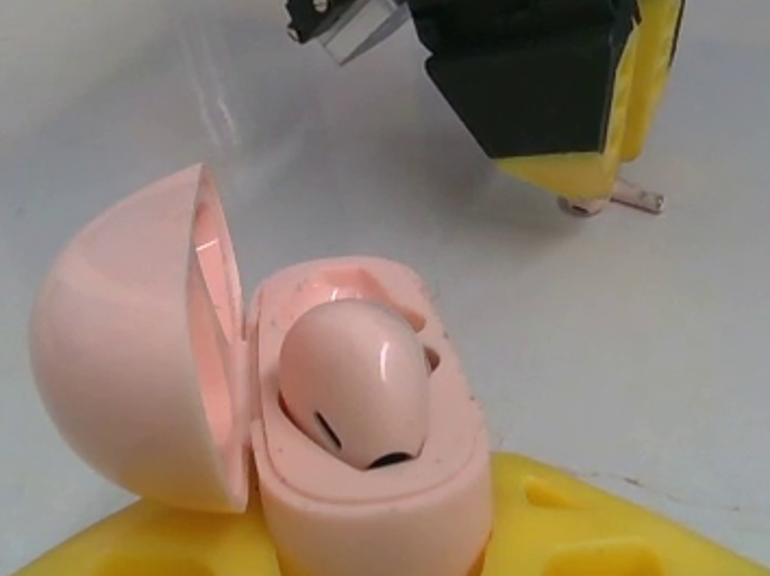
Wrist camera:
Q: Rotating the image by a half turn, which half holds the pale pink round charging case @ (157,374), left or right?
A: right
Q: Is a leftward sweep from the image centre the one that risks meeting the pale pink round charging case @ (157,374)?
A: yes
